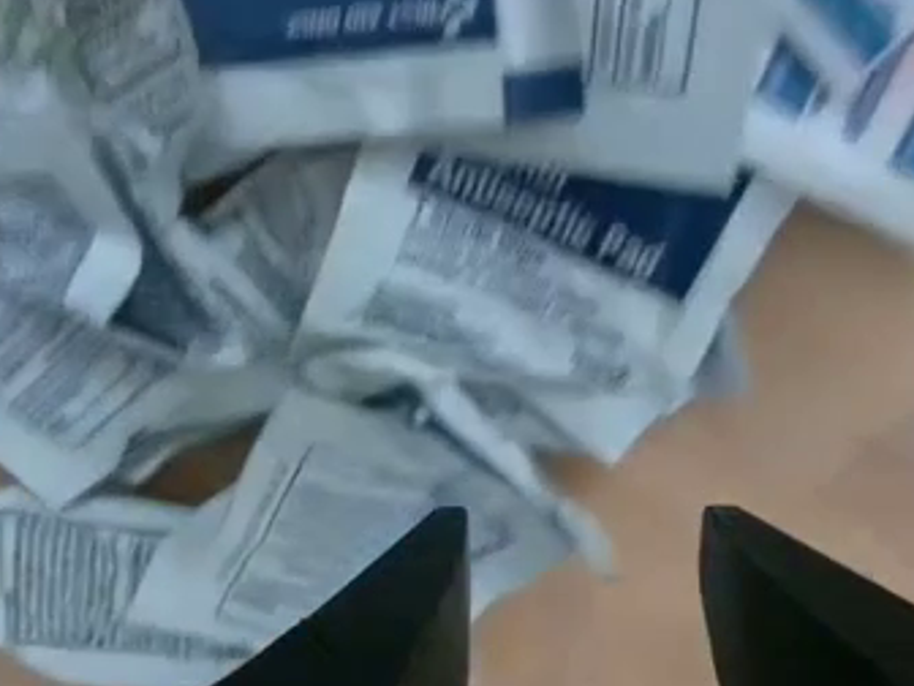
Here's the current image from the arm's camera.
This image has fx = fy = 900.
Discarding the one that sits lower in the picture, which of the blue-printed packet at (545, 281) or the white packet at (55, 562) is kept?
The blue-printed packet.
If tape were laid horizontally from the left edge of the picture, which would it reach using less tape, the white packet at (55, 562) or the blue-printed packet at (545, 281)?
The white packet.
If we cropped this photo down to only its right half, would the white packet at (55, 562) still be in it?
No.
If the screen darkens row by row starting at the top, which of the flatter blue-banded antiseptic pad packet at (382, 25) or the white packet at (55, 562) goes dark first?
The flatter blue-banded antiseptic pad packet.
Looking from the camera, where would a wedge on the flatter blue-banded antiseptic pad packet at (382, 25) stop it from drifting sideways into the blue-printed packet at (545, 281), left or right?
Right.
